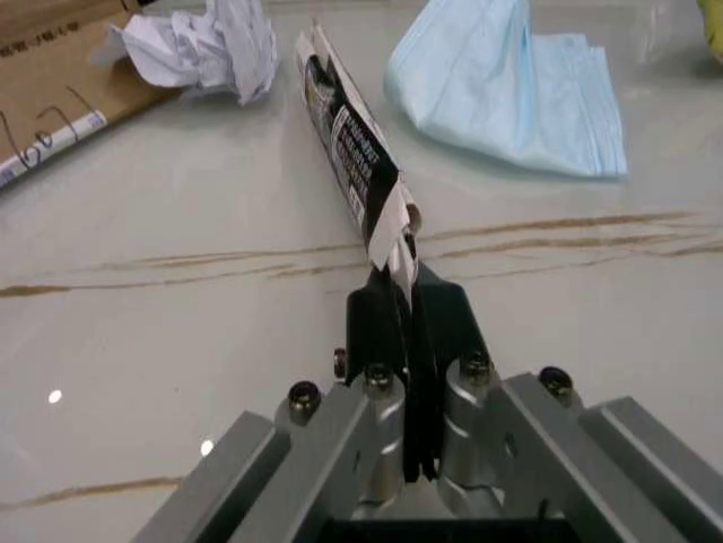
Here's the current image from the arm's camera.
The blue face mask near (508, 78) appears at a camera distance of 20.3cm.
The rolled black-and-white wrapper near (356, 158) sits 14.6cm from the camera.
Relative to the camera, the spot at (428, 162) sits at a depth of 20.3cm.
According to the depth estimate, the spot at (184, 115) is 26.9cm from the camera.
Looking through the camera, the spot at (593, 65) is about 22.4cm away.
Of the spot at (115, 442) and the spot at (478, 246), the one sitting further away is the spot at (478, 246).
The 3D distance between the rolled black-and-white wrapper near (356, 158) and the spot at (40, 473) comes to 13.3cm.
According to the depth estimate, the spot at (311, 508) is 6.1cm from the camera.
